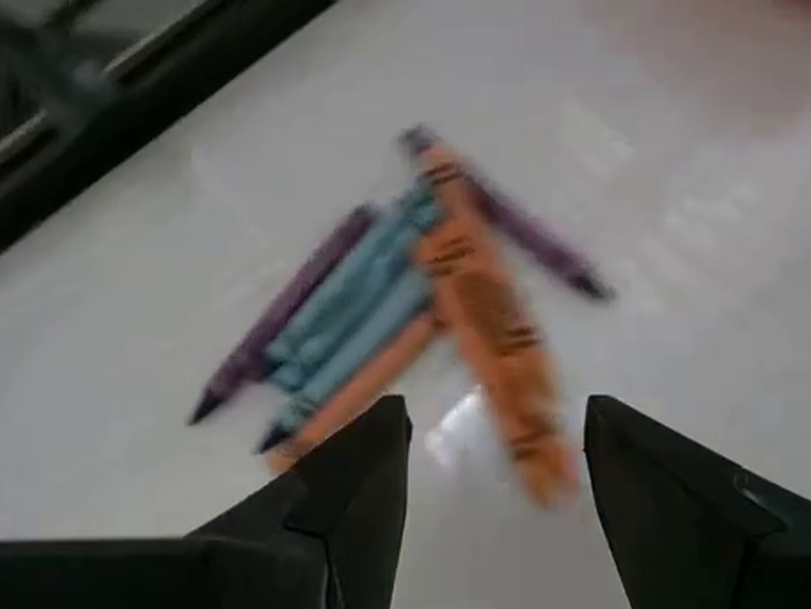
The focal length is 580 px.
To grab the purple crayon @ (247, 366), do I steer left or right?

left

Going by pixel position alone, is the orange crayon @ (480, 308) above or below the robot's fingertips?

above

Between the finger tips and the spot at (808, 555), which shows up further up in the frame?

the finger tips

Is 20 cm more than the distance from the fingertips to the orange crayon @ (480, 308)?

yes

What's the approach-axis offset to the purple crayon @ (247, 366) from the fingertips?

7.5 cm

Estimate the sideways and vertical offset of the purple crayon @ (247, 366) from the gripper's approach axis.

left 7.5 cm, down 2.2 cm

